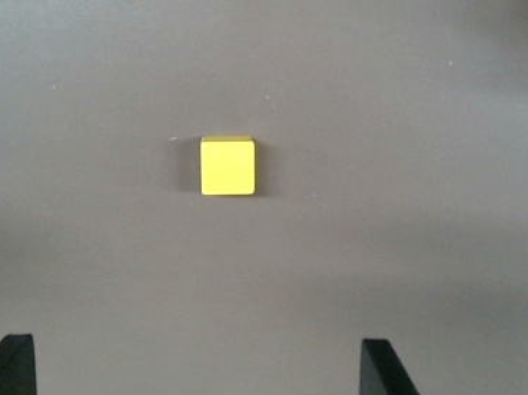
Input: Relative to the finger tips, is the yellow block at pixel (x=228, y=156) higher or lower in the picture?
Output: higher
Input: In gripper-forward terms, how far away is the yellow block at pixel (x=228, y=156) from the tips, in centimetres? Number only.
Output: 34.9
